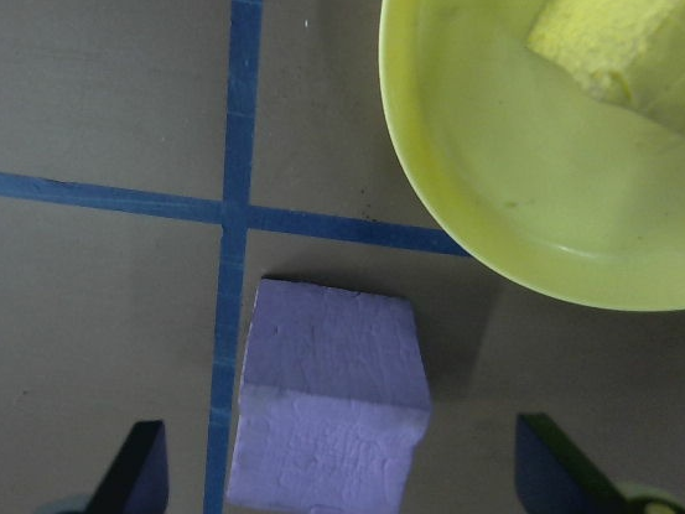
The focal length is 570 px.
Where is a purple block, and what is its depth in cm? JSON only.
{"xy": [333, 396], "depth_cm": 18.1}
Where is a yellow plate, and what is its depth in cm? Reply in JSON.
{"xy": [559, 186], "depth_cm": 20.0}
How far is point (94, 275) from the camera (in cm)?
23.7
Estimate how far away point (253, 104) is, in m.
0.199
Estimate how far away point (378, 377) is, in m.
0.191
